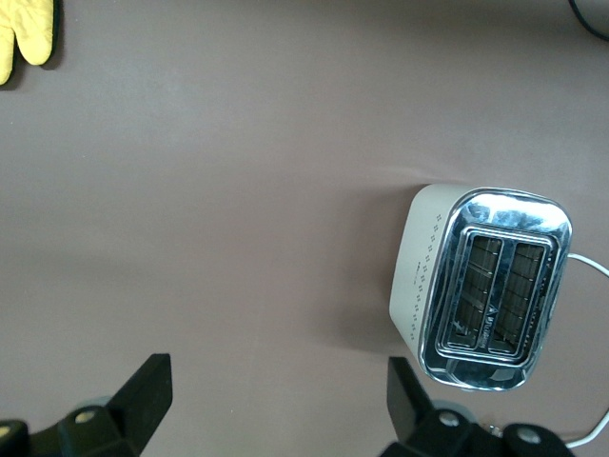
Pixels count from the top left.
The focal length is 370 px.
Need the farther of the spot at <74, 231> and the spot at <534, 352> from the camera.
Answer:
spot at <74, 231>
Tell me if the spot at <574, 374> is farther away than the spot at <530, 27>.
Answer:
yes
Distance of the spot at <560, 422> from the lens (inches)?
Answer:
26.1
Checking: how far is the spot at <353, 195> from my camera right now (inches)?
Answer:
23.4
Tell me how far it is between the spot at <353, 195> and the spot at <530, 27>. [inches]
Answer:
14.6
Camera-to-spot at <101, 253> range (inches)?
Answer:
23.7
